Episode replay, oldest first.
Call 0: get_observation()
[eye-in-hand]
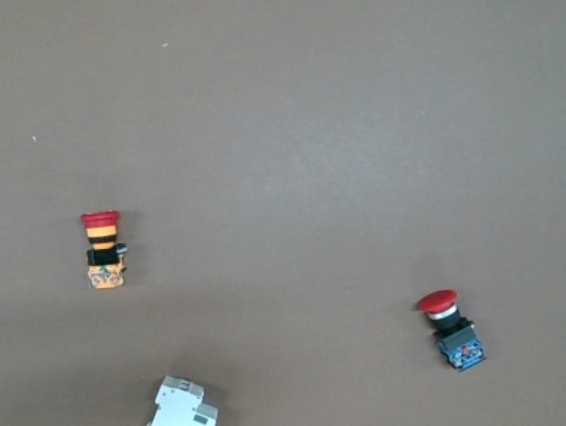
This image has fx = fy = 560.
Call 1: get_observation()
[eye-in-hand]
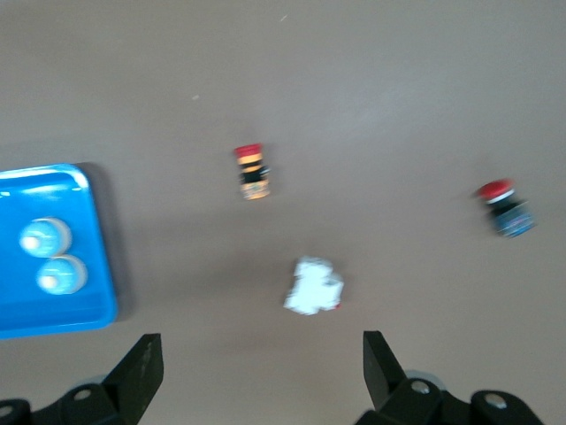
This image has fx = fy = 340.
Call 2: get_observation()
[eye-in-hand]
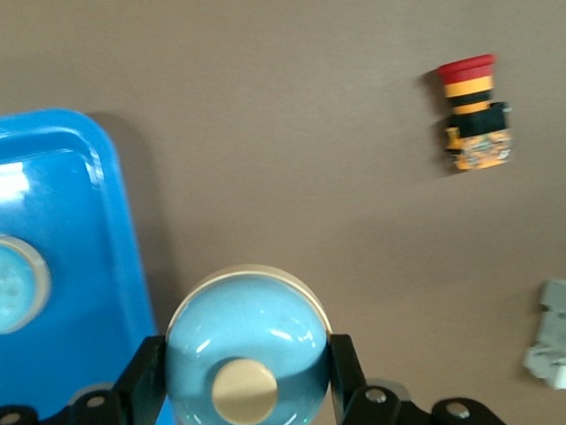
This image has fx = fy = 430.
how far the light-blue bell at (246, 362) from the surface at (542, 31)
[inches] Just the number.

13.3

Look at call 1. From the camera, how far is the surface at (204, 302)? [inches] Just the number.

21.9

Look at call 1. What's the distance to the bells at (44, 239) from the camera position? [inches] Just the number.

20.3

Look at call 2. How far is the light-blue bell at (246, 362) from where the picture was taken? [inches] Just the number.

5.3

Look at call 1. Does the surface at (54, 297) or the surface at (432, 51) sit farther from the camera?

surface at (54, 297)

